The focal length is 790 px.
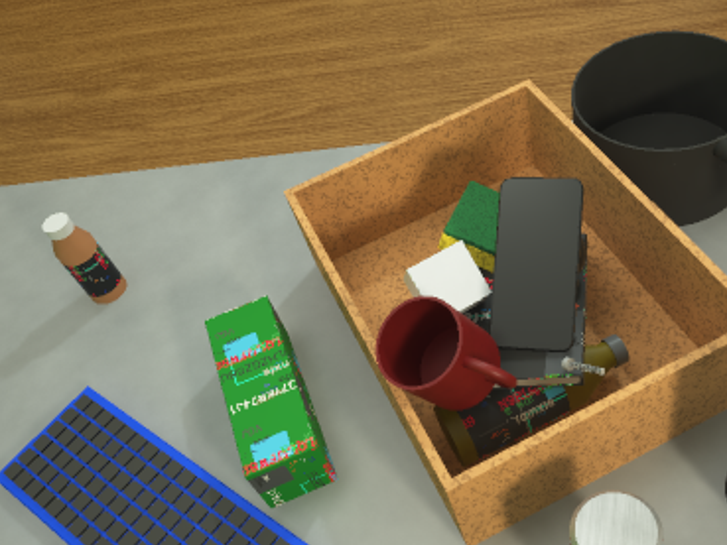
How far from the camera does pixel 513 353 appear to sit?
71.1 cm

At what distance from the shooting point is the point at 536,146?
3.048 ft

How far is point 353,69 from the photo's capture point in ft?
7.927

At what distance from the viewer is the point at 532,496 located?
659mm

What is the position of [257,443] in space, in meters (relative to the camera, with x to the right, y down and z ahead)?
(-0.096, 0.157, 0.723)

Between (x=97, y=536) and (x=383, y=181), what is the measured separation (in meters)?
0.467

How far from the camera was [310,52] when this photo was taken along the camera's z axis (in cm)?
252.9

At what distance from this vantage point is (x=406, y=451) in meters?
0.757

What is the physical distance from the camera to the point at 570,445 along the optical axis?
622mm

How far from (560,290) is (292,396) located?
0.268 m

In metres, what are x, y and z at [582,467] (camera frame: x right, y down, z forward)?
(0.189, 0.168, 0.659)

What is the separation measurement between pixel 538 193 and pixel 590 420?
0.724 ft

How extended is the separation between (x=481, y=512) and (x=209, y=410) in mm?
339

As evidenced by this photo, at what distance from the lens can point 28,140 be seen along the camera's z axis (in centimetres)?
257.2

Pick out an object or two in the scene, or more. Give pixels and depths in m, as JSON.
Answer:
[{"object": "box", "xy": [268, 404], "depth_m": 0.748}, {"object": "mug", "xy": [430, 349], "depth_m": 0.720}, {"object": "keyboard", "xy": [162, 532], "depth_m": 0.748}]
